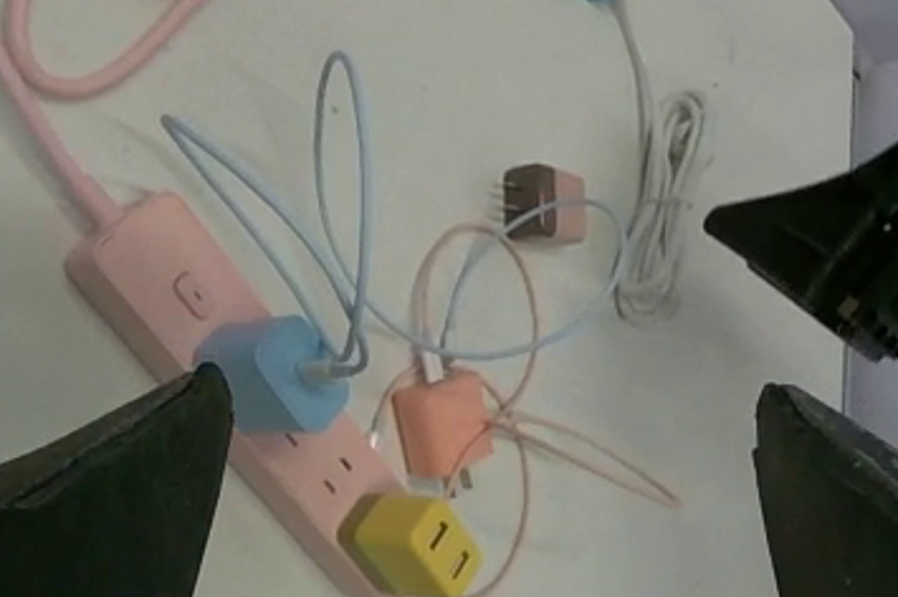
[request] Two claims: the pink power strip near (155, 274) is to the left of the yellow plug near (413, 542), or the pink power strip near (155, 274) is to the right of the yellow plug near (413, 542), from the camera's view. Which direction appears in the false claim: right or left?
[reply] right
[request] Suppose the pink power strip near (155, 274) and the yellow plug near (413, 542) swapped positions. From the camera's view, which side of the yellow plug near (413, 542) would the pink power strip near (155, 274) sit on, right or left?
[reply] right
